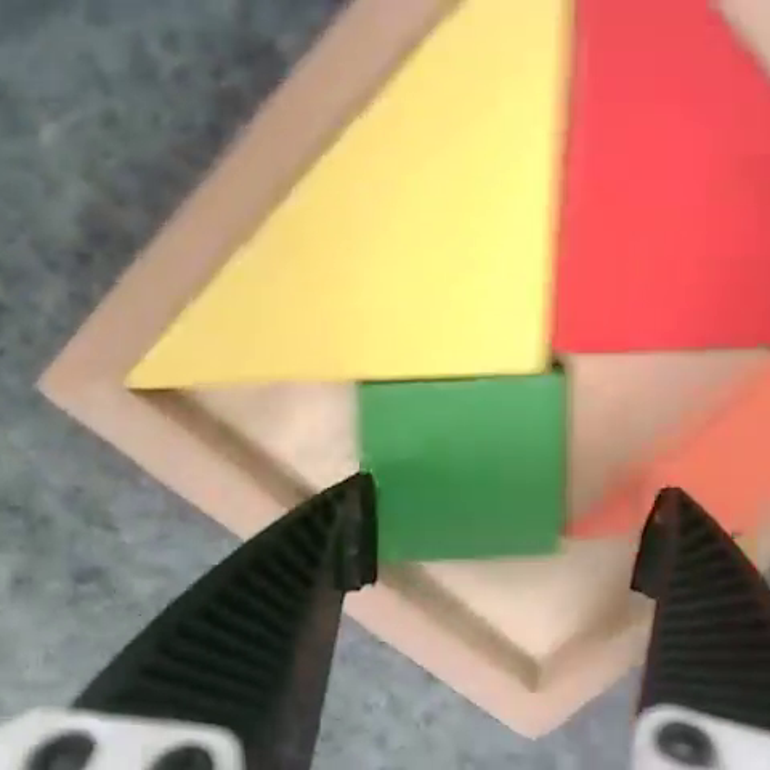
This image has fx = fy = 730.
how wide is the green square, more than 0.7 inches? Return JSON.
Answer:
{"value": true}
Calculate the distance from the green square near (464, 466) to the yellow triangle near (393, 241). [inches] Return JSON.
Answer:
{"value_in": 1.7}
